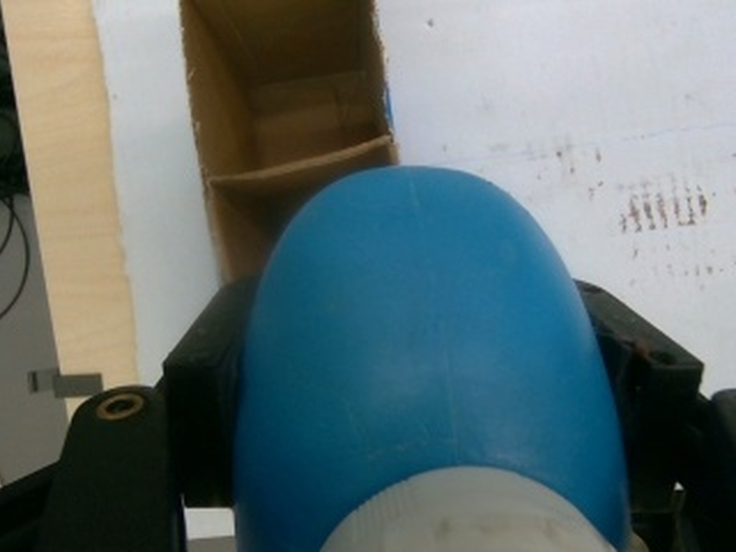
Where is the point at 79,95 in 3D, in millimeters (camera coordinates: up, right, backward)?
(158, -253, -430)

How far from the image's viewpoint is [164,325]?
42.8 centimetres

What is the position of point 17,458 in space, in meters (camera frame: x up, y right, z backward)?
(-0.422, -0.809, -1.128)

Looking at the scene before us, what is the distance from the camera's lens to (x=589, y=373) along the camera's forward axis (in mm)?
75

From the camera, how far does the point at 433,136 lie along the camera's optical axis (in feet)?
1.351

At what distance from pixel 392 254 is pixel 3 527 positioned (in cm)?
6.4

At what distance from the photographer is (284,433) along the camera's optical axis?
68 millimetres

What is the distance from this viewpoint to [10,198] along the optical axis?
108.3cm

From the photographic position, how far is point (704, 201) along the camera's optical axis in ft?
1.355

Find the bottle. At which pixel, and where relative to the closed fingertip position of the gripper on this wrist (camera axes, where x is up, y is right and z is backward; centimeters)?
(412, 346), offset (-0.2, -0.1, 4.5)

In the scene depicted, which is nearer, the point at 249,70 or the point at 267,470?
the point at 267,470

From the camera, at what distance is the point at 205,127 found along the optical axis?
26.1cm

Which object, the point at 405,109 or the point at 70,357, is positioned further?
the point at 70,357

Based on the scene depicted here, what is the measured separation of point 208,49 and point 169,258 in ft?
0.641

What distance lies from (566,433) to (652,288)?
409mm

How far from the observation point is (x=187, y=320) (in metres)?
0.427

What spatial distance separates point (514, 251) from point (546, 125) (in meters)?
0.371

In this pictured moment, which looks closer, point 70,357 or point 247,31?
point 247,31
